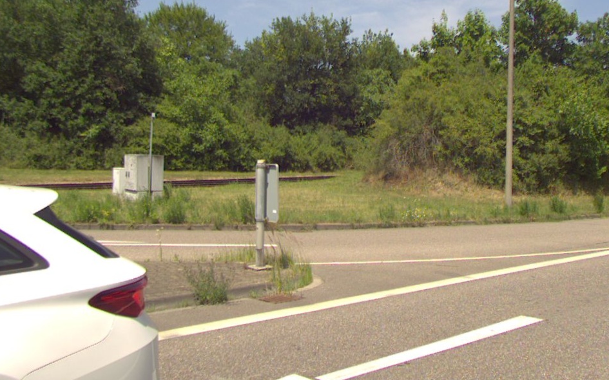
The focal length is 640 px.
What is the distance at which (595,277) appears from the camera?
8814 mm

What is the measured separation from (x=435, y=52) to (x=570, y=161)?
8.48 metres

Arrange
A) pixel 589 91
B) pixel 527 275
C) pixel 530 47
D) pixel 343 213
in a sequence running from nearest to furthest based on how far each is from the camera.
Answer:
pixel 527 275
pixel 343 213
pixel 589 91
pixel 530 47

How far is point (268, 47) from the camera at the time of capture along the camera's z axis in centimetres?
5673

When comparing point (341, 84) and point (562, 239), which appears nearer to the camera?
point (562, 239)

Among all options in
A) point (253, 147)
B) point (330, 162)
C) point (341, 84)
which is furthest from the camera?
point (341, 84)

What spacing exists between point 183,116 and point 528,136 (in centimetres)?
2417

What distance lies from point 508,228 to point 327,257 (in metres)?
7.02

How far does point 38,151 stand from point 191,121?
981 centimetres

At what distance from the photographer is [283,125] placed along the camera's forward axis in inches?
2087

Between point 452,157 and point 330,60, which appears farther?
point 330,60

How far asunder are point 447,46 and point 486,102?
19.1ft

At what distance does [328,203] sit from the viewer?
2068 cm

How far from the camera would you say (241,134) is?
44.5m

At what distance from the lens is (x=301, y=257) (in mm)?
10535

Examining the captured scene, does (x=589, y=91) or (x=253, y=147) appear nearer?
(x=589, y=91)

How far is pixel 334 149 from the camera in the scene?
166 feet

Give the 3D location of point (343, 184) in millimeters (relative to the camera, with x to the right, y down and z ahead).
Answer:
(1872, -265, 30420)

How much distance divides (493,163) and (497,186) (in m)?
0.95

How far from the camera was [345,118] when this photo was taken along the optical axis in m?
55.9

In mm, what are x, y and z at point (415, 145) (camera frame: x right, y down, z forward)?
(5033, -1972, 28994)

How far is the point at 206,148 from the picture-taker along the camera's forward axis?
4336 cm

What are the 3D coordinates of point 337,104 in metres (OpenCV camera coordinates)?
(2.97, -7.35, 57.05)
